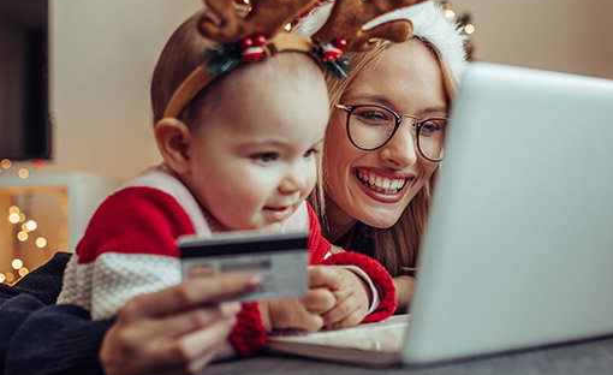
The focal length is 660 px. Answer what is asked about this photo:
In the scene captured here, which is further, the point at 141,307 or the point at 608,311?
the point at 608,311

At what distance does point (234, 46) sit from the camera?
72cm

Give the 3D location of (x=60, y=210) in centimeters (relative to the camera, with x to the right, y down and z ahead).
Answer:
(-108, 10, 295)

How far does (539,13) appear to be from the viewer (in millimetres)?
2692

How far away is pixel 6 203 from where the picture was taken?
2.59 metres

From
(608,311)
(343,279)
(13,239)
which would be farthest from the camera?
(13,239)

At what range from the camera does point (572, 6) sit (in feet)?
8.75

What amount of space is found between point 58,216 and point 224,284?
8.56ft

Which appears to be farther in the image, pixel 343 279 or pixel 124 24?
pixel 124 24

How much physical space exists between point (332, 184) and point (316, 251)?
0.23 metres

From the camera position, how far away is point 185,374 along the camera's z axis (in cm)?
56

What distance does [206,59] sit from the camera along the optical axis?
0.71m

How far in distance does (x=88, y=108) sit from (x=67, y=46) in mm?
305

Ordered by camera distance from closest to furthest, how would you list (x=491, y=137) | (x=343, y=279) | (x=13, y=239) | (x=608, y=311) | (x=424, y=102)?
(x=491, y=137) → (x=608, y=311) → (x=343, y=279) → (x=424, y=102) → (x=13, y=239)

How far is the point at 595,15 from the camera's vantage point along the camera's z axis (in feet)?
8.67

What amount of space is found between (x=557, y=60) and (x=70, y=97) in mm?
2130

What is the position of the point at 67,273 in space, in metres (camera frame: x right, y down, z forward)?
(-0.29, 0.10, 0.81)

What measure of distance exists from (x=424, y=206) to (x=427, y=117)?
213mm

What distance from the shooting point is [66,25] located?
3.03 metres

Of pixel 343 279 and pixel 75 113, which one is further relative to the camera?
pixel 75 113

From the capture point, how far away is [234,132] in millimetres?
734

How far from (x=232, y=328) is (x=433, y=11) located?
78cm

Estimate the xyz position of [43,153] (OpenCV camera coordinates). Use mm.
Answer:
(-1003, -131, 2551)
